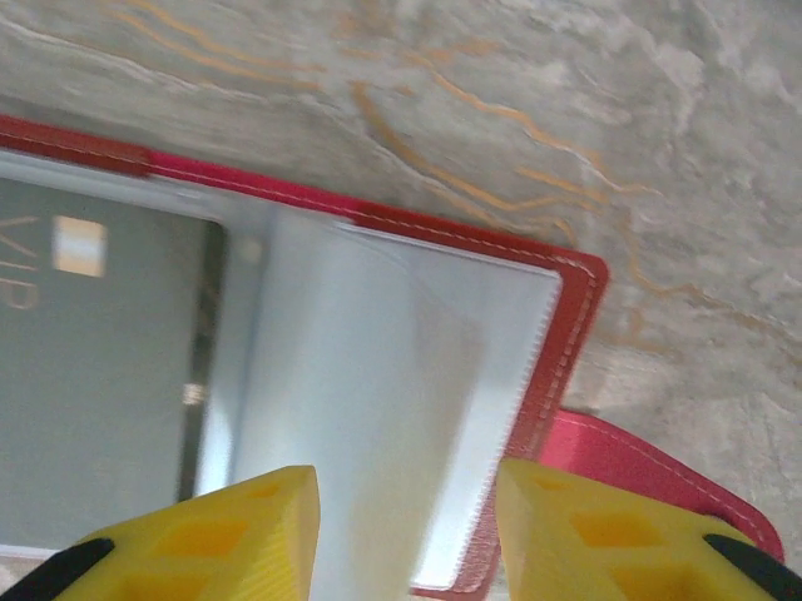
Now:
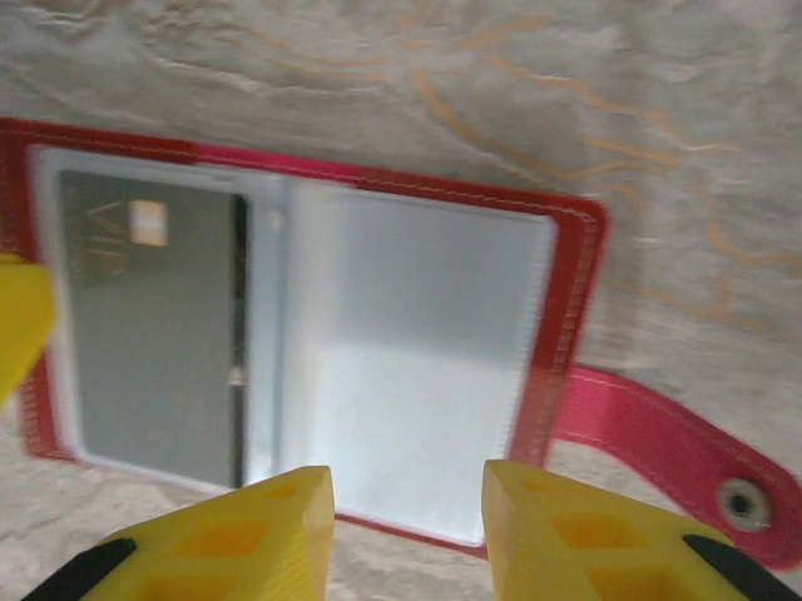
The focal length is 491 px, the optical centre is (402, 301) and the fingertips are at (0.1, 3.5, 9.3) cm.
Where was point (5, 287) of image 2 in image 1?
out of view
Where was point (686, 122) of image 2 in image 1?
[615, 163]
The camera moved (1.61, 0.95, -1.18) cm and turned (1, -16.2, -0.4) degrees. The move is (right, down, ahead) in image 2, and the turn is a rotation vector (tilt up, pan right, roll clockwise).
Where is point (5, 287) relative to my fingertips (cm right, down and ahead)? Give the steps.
Match in image 1: out of view, so can't triangulate
Estimated depth ≈ 10.2 cm
Right of the camera ≈ -8.4 cm
Down from the camera ≈ -0.3 cm
Offset = (right, down, depth) − fingertips = (-8.4, -0.3, 10.2) − (0.1, 3.5, 9.3) = (-8.5, -3.8, 0.9) cm
Would the fingertips close on that exact spot? no
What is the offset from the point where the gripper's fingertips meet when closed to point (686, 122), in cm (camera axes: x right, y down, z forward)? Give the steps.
Match in image 1: (615, 163)
Lens distortion: small
Corrected for the turn = (615, 163) rotated by (-1, 16.2, 0.4) degrees = (808, 149)
Disparity in x = 808 − 686 = 122 px
Pixels from centre = 808 − 402 = 406 px
Depth = (focal length × move right − pixels from centre × move ahead) ÷ disparity = (491 × 1.61 − 406 × (-1.18)) ÷ 122 = (790.51 − (-479.08)) ÷ 122 = 1269.59 ÷ 122 = 10.4 cm
Right of the camera = (x − centre x) × depth ÷ focal length = (686 − 402) × 10.4 ÷ 491 = 6.0 cm
Down from the camera = (y − centre y) × depth ÷ focal length = (122 − 301) × 10.4 ÷ 491 = -3.8 cm
Offset = (right, down, depth) − fingertips = (6.0, -3.8, 10.4) − (0.1, 3.5, 9.3) = (5.9, -7.3, 1.1) cm
Would the fingertips close on that exact spot? no
